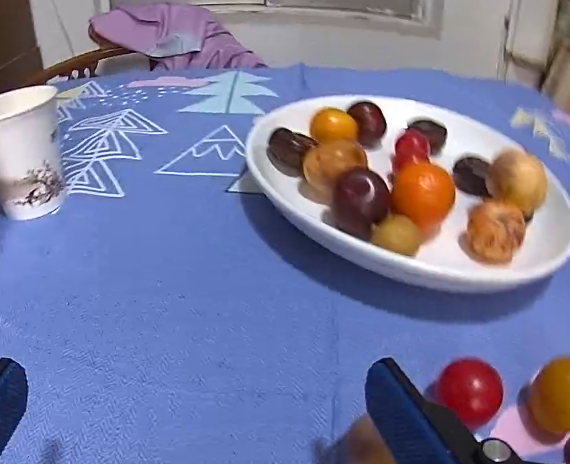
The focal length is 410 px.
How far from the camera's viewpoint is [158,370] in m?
0.18

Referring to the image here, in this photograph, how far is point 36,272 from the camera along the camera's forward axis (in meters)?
0.22

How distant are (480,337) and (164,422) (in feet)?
0.56

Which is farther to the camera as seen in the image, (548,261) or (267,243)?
(267,243)

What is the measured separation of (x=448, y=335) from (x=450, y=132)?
233 mm

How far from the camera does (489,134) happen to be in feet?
1.17

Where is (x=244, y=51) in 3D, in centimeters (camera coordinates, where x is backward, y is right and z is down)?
(-92.2, -8.2, -43.1)

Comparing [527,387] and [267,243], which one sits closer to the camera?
[527,387]

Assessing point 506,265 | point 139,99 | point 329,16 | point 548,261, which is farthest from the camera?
point 329,16

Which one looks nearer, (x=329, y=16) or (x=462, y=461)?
(x=462, y=461)

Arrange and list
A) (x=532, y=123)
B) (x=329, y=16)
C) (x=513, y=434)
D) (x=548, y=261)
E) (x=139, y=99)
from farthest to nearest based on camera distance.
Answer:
(x=329, y=16) → (x=532, y=123) → (x=139, y=99) → (x=548, y=261) → (x=513, y=434)

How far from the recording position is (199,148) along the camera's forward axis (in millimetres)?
348

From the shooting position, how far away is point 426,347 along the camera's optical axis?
0.20 meters

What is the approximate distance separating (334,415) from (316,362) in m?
0.03

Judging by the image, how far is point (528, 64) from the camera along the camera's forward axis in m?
1.32

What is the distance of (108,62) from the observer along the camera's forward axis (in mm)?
1155

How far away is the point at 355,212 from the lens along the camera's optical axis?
23.5 cm

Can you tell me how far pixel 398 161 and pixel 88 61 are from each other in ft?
3.15

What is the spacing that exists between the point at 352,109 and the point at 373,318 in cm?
20.0

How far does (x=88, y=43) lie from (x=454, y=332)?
54.65 inches

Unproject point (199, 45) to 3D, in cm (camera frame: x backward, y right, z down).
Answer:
(-94.6, -19.4, -46.8)

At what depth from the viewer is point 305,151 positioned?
0.29 metres

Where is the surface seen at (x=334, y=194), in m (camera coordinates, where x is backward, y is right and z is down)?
(-0.241, 0.029, -0.022)
